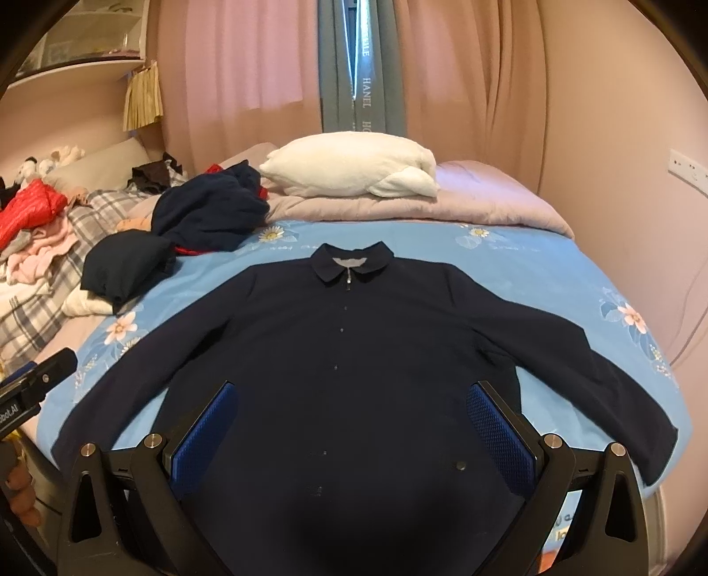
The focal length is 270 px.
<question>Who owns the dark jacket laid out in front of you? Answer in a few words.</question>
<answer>Can't tell from the photo.</answer>
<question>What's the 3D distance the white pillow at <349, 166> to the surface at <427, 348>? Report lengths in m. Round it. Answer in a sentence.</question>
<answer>My estimate is 0.57 m.</answer>
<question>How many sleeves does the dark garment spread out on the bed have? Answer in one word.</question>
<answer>Two</answer>
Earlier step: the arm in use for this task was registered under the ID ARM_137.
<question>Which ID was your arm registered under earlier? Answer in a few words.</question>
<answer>It was ARM_137.</answer>
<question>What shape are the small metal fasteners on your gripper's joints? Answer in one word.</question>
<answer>Round</answer>
